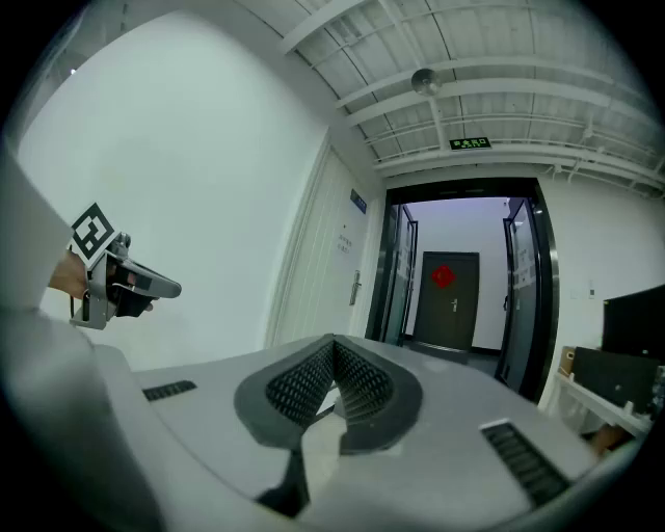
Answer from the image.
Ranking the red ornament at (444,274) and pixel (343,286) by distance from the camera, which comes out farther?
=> red ornament at (444,274)
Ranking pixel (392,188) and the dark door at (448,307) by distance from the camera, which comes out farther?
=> dark door at (448,307)
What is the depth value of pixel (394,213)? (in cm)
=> 204.1
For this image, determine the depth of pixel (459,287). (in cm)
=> 319.1
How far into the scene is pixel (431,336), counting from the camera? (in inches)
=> 129.4
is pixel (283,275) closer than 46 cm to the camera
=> No.
